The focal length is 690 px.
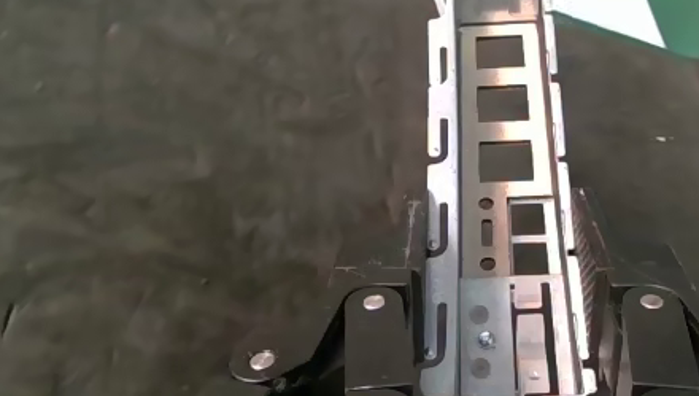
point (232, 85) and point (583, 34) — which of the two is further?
point (583, 34)

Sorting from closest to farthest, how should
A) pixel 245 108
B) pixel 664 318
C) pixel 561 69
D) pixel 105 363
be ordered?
1. pixel 664 318
2. pixel 105 363
3. pixel 245 108
4. pixel 561 69

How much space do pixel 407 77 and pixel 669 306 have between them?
0.435 feet

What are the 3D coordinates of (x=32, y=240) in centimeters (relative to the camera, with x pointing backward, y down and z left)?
(-15.4, 0.9, 6.4)

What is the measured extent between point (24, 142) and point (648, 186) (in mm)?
215

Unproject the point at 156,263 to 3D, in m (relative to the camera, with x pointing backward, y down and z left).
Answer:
(-0.164, 0.015, 0.042)

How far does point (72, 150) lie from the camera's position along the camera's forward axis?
0.544 ft

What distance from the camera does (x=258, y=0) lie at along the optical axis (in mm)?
208

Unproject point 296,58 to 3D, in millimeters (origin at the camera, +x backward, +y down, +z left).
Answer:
(-206, -41, 14)

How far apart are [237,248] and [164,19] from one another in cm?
6.5

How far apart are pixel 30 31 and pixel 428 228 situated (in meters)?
0.103

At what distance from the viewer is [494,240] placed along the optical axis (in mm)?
151

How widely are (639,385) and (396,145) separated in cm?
12.8

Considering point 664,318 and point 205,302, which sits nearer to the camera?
point 664,318

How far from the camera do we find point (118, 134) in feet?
0.565

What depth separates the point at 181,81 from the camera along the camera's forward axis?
18.6 cm

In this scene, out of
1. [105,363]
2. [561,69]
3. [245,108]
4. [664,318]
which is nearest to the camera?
[664,318]

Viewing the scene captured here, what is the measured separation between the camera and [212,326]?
16.4 centimetres

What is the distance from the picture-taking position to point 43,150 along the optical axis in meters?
0.163

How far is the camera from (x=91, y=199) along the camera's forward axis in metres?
0.163

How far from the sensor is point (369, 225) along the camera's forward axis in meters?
0.195

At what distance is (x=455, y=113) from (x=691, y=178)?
0.166 meters

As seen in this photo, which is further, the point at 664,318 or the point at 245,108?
the point at 245,108
